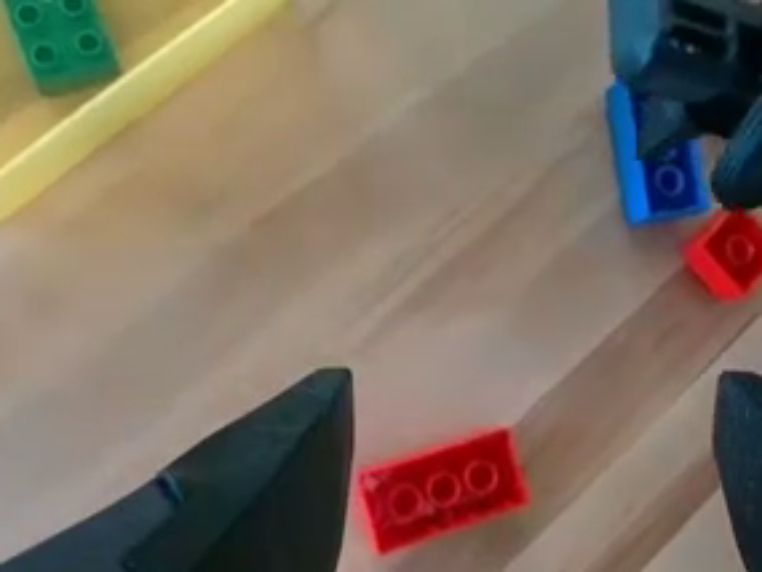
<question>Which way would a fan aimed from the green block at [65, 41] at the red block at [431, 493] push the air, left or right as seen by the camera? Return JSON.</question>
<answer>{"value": "right"}</answer>
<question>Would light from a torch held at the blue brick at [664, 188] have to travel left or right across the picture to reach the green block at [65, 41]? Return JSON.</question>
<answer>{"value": "left"}</answer>
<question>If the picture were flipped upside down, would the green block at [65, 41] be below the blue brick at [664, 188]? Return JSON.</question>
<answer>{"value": "yes"}</answer>
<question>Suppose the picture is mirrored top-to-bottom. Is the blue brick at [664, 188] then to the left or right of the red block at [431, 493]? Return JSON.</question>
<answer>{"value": "right"}</answer>
